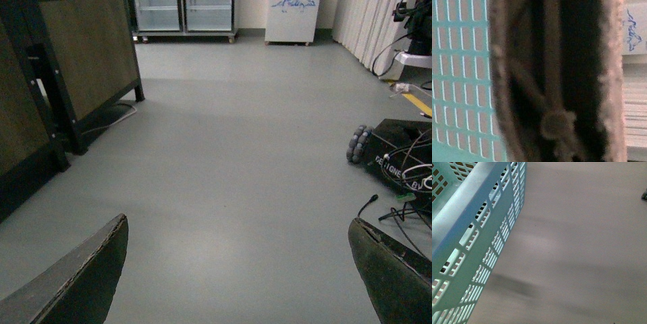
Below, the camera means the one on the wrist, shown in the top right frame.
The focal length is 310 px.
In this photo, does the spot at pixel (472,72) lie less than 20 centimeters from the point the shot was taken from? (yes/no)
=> No.
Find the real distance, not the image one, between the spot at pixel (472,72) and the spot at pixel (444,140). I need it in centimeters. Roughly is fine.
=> 9 centimeters.
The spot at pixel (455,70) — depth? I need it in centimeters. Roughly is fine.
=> 29 centimeters.
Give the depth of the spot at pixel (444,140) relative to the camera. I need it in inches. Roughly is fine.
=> 13 inches.
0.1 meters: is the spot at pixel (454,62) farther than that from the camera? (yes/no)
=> Yes.
